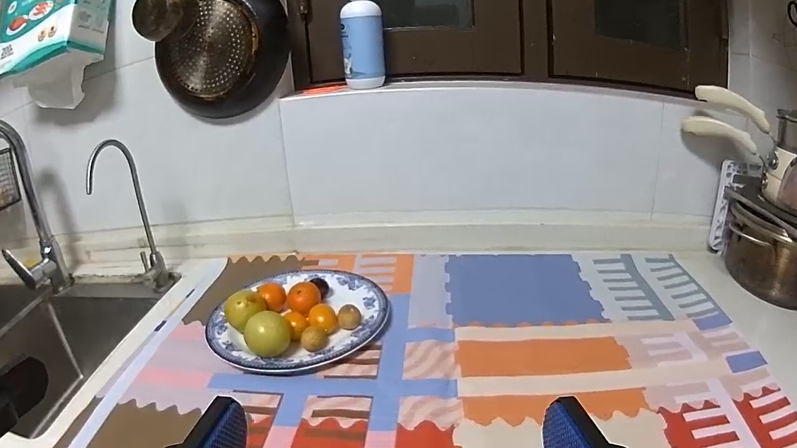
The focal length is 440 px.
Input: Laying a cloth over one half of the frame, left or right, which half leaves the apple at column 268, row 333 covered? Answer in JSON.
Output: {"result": "left"}
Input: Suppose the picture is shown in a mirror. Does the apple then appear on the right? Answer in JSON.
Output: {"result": "yes"}
